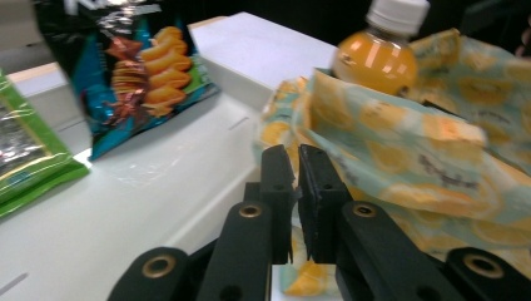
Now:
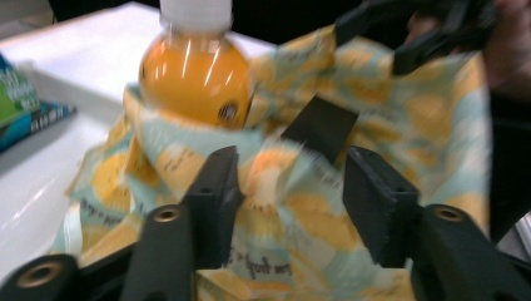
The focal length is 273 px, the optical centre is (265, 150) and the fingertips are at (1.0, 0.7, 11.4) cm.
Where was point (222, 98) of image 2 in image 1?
[398, 83]
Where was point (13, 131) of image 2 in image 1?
[193, 97]
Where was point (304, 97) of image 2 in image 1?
[413, 93]
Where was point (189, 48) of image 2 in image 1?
[381, 43]
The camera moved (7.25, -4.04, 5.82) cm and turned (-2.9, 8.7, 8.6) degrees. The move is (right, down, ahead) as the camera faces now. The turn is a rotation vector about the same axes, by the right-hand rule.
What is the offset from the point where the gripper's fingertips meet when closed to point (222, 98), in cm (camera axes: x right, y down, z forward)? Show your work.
In image 1: (398, 83)
Lens distortion: small
Without the rotation = (398, 83) rotated by (2.9, -8.7, -8.6) degrees = (340, 57)
Disparity in x = 340 − 222 = 118 px
Pixels from centre = 340 − 265 = 75 px
Depth = (focal length × move right − pixels from centre × move ahead) / disparity = (273 × 7.25 − 75 × 5.82) / 118 = (1979.25 − 436.5) / 118 = 1542.75 / 118 = 13.1 cm
Right of the camera = (x − centre x) × depth / focal length = (222 − 265) × 13.1 / 273 = -2.1 cm
Down from the camera = (y − centre y) × depth / focal length = (98 − 150) × 13.1 / 273 = -2.5 cm
From the fingertips = (right, down, depth) − fingertips = (-2.1, -2.5, 13.1) − (1.0, 0.7, 11.4) = (-3.1, -3.2, 1.7) cm
Would the fingertips close on that exact spot? no
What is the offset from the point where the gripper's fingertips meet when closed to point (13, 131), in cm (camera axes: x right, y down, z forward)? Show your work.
In image 1: (193, 97)
Lens distortion: small
Without the rotation = (193, 97) rotated by (2.9, -8.7, -8.6) degrees = (137, 95)
Disparity in x = 137 − 13 = 124 px
Pixels from centre = 137 − 265 = -128 px
Depth = (focal length × move right − pixels from centre × move ahead) / disparity = (273 × 7.25 − (-128) × 5.82) / 124 = (1979.25 − (-744.96)) / 124 = 2724.21 / 124 = 22.0 cm
Right of the camera ≈ -20.6 cm
Down from the camera ≈ -1.6 cm
From the fingertips = (right, down, depth) − fingertips = (-20.6, -1.6, 22.0) − (1.0, 0.7, 11.4) = (-21.6, -2.3, 10.6) cm
Would the fingertips close on that exact spot? no
